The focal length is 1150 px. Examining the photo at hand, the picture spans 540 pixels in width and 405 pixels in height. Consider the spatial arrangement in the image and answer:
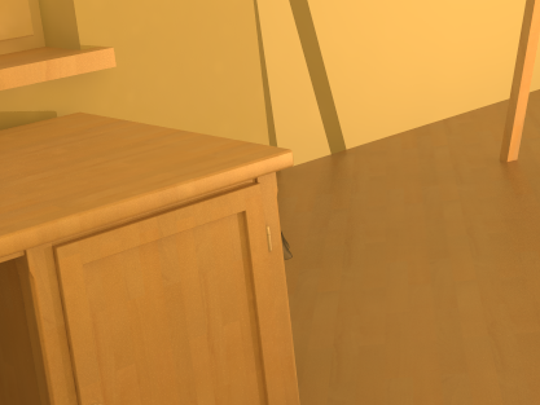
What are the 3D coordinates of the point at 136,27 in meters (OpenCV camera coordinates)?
(-0.28, -0.38, 2.49)

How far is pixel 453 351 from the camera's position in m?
2.78

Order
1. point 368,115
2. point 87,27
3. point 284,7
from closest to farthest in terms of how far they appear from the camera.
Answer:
point 87,27
point 284,7
point 368,115

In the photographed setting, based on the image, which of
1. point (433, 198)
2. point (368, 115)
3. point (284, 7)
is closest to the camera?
point (433, 198)

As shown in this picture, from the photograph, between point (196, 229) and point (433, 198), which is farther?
point (433, 198)

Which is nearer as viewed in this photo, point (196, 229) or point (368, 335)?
point (196, 229)

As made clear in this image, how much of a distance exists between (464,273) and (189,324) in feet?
5.22

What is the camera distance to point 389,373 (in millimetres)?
2708

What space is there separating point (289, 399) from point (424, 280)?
4.38 ft

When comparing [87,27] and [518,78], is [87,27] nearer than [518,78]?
Yes

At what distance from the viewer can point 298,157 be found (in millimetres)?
4698

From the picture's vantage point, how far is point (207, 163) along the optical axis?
1.86m

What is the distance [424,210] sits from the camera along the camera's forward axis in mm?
3907

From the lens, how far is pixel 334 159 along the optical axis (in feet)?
15.5

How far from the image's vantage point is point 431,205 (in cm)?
395

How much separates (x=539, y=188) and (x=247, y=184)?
234cm

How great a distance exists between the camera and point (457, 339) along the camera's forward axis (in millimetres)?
2842

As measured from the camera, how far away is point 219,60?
2.64 metres

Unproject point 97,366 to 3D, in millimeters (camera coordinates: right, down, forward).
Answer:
(-250, 240, 1736)

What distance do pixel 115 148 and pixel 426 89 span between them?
3.25 metres

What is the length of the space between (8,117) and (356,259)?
1.44 metres

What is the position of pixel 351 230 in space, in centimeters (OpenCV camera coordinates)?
(27, 9, 378)

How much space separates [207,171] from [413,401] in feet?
3.22
